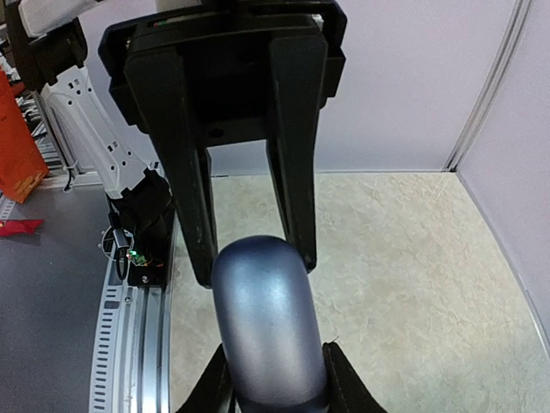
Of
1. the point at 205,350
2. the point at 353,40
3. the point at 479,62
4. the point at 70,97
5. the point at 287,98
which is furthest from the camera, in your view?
the point at 479,62

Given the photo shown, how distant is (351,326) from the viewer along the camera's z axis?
42.7 cm

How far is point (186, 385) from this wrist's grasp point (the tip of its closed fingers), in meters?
0.350

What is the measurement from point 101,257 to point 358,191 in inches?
21.40

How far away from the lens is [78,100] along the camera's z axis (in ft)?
0.997

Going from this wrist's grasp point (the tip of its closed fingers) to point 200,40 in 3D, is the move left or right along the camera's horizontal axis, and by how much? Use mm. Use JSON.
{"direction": "left", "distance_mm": 26}

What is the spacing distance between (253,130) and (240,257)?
77mm

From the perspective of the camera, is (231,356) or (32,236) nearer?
(231,356)

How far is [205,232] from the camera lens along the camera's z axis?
8.5 cm

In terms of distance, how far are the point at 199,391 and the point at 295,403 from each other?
0.025 m

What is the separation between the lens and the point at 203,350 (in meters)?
0.387

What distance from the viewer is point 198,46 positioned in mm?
87

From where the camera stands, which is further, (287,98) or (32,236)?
(32,236)

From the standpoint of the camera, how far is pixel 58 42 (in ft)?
0.840

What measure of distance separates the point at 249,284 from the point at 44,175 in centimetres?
77.7

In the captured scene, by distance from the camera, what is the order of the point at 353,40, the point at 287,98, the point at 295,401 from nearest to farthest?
1. the point at 295,401
2. the point at 287,98
3. the point at 353,40

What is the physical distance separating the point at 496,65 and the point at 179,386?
0.905 metres

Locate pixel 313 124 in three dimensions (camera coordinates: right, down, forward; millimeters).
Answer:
(11, -25, 86)

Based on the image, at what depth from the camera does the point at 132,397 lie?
12.73 inches

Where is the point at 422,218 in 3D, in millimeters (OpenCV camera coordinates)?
(320, 30, 588)

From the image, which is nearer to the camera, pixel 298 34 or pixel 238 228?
pixel 298 34

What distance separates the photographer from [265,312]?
0.070m

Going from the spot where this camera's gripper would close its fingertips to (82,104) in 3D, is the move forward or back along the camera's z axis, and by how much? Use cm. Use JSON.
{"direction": "forward", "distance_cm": 21.6}

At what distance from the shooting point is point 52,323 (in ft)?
1.232

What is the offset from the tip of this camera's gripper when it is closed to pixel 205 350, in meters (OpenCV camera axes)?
(-0.105, 0.161, 0.294)

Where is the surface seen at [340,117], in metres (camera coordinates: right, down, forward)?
(0.139, -0.190, 0.605)

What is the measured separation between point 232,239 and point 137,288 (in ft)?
0.630
